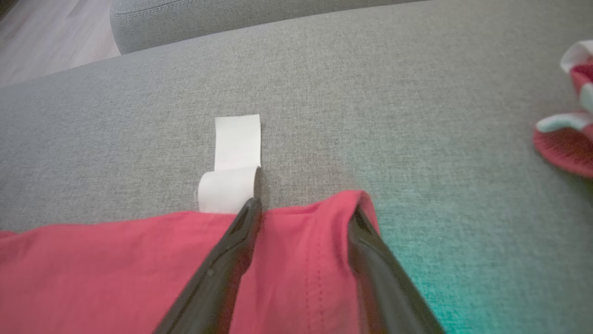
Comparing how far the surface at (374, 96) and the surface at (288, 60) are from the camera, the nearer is the surface at (374, 96).
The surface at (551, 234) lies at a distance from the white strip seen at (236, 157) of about 145 mm.
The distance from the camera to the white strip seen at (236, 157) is 124 mm.
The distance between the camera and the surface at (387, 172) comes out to 107 mm.
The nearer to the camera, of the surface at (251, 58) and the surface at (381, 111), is the surface at (381, 111).
